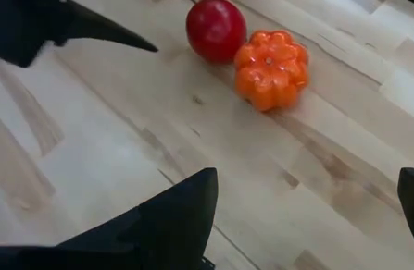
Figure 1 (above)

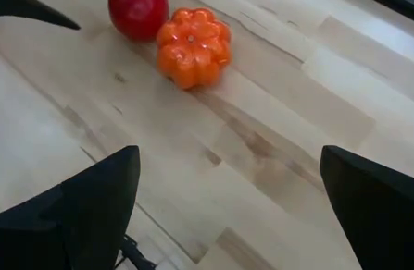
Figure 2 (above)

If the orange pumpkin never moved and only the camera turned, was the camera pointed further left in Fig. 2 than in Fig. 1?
no

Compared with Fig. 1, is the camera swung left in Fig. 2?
no

